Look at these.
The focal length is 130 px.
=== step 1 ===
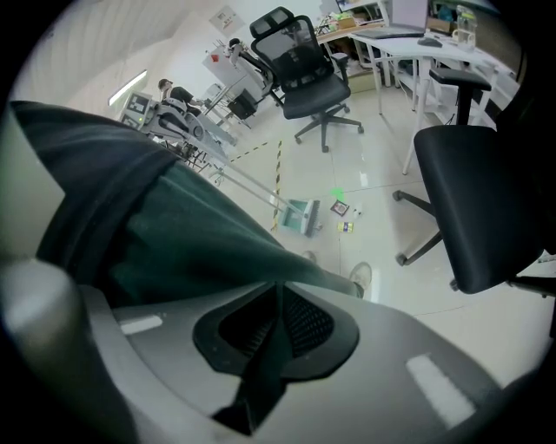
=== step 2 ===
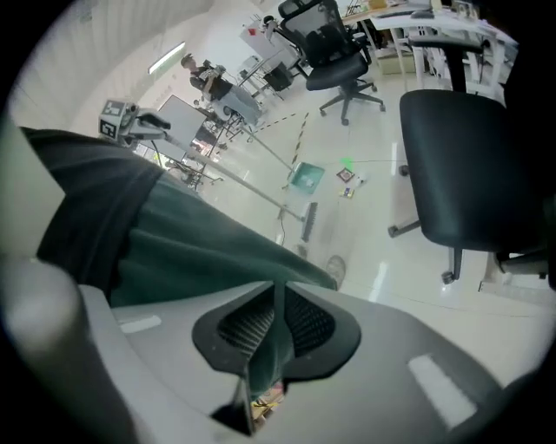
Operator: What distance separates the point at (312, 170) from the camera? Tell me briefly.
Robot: Roughly 1.063 metres.
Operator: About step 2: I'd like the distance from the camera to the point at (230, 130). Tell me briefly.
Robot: Around 3.090 metres.
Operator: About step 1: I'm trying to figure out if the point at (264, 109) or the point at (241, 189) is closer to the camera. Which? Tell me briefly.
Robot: I'd say the point at (241, 189).
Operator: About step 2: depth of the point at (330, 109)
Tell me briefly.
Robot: Around 1.141 metres.
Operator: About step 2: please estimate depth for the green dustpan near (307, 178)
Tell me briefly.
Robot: Around 1.083 metres.
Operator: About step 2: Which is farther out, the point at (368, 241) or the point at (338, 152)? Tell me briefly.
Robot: The point at (338, 152) is more distant.
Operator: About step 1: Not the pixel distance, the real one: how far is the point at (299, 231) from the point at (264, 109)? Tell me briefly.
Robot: My estimate is 2.527 metres.
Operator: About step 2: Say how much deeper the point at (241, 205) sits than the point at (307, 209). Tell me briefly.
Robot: 0.665 metres, approximately.
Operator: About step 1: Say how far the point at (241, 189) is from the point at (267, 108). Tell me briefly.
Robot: Around 1.820 metres.
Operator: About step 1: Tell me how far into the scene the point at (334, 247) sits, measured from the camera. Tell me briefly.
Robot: The depth is 0.807 metres.
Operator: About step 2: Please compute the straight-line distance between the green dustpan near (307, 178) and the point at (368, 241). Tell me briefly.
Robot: About 0.693 metres apart.
